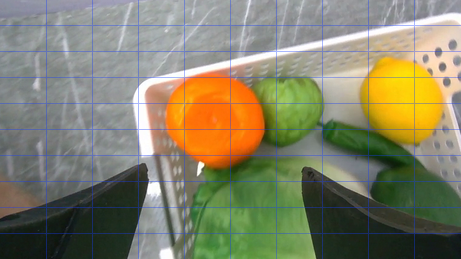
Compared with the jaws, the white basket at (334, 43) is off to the right.
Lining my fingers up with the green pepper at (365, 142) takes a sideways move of 141 mm right.
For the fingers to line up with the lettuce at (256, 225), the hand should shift 23 mm right.
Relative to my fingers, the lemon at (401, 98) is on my right.
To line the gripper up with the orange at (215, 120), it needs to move 8 mm left.
